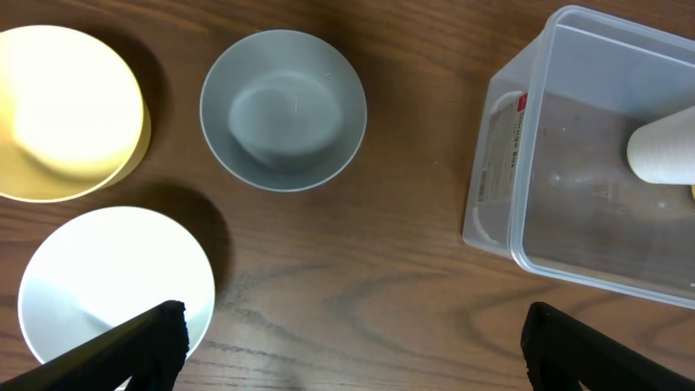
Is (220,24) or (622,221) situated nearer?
(220,24)

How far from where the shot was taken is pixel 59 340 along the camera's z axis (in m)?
0.240

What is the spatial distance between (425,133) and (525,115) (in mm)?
106

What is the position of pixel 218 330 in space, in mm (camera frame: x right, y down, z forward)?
(-105, 108, 282)

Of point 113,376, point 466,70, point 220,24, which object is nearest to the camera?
point 113,376

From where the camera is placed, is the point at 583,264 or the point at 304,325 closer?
the point at 304,325

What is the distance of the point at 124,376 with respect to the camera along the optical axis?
0.071 metres

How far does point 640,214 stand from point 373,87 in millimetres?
294

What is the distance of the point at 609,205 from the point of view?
0.343 metres

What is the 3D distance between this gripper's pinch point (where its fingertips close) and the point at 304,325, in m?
0.214

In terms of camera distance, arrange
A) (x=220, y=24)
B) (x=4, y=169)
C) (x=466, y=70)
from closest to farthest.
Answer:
1. (x=4, y=169)
2. (x=220, y=24)
3. (x=466, y=70)

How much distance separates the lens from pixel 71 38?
240 mm

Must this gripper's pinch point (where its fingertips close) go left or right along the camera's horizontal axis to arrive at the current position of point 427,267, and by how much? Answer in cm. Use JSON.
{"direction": "right", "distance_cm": 7.0}

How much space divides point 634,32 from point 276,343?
35.3cm

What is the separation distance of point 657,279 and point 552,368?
37.3 centimetres

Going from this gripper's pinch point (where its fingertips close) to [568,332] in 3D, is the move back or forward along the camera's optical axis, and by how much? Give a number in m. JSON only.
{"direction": "back", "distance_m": 0.020}

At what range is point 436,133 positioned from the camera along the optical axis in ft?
1.055

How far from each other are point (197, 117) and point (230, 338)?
182mm

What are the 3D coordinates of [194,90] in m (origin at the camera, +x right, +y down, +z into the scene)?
(-0.128, -0.087, 0.291)

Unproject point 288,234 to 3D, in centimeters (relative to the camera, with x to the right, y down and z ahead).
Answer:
(-5.1, 3.2, 29.5)

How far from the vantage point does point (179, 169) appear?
0.936 ft

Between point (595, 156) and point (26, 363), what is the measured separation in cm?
51.5

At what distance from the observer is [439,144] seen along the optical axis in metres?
0.321

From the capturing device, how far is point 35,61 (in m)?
0.251

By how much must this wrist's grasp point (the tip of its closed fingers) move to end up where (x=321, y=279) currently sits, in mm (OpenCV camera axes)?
(-22, 37, 202)

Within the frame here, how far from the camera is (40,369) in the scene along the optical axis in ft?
0.198
